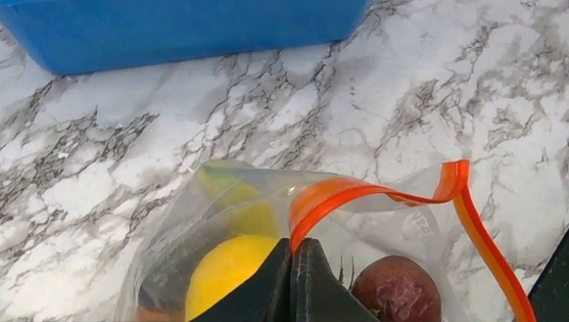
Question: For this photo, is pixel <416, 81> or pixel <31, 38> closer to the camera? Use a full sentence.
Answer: Looking at pixel <416, 81> and pixel <31, 38>, the camera sits closer to pixel <31, 38>.

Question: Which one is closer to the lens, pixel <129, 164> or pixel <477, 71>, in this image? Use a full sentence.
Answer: Between pixel <129, 164> and pixel <477, 71>, the lens is nearest to pixel <129, 164>.

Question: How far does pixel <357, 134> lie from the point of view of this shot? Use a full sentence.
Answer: Measured from the camera, pixel <357, 134> is 456 millimeters away.

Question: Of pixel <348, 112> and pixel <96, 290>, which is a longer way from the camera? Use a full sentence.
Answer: When pixel <348, 112> and pixel <96, 290> are compared by camera distance, the farther is pixel <348, 112>.

